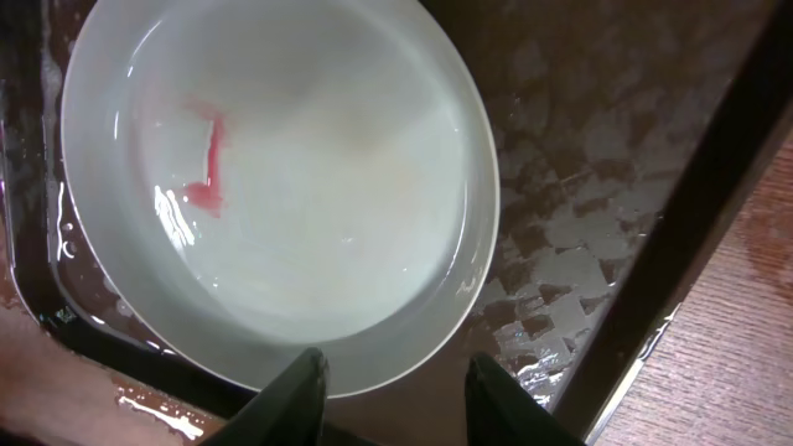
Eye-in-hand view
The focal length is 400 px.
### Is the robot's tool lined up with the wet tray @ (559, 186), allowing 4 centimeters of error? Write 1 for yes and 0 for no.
0

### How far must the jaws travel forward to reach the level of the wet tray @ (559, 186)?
7.5 centimeters forward.

